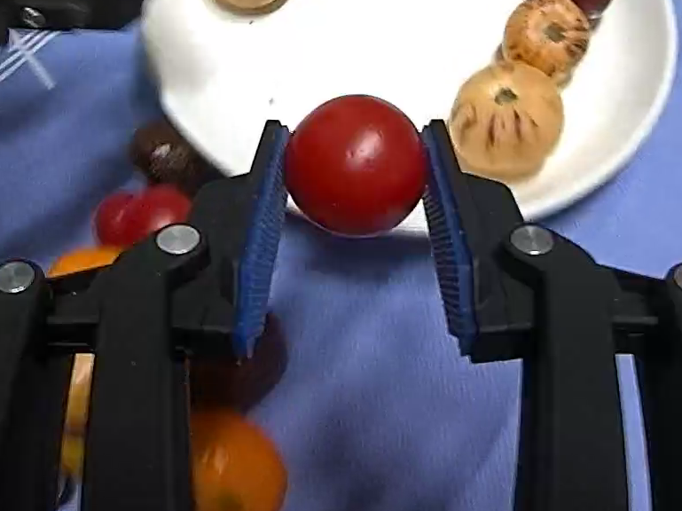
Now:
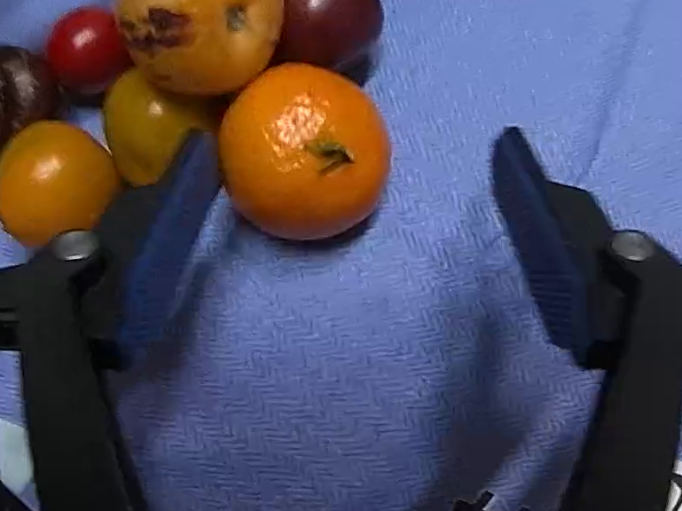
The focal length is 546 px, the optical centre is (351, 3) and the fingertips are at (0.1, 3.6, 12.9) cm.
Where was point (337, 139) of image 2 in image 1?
[237, 495]
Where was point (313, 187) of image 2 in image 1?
out of view
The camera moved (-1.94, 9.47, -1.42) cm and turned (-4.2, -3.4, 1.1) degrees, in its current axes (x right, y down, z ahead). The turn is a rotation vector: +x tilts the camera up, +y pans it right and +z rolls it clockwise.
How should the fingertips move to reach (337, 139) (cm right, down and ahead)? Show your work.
Match in image 1: (237, 495)
Lens distortion: too large to triangulate
Estimated depth: about 12.4 cm
Right of the camera = (x - centre x) * depth / focal length = (337 - 351) * 12.4 / 546 = -0.3 cm
Down from the camera = (y - centre y) * depth / focal length = (139 - 3) * 12.4 / 546 = 3.1 cm
Offset = (right, down, depth) - fingertips = (-0.3, 3.1, 12.4) - (0.1, 3.6, 12.9) = (-0.4, -0.5, -0.5) cm
Between the fingers? yes
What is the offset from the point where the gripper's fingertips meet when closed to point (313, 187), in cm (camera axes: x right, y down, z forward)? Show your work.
Match in image 1: out of view, so can't triangulate
Estimated depth: about 12.1 cm
Right of the camera: about -0.9 cm
Down from the camera: about 4.3 cm
Offset = (right, down, depth) - fingertips = (-0.9, 4.3, 12.1) - (0.1, 3.6, 12.9) = (-1.0, 0.7, -0.8) cm
Between the fingers? yes
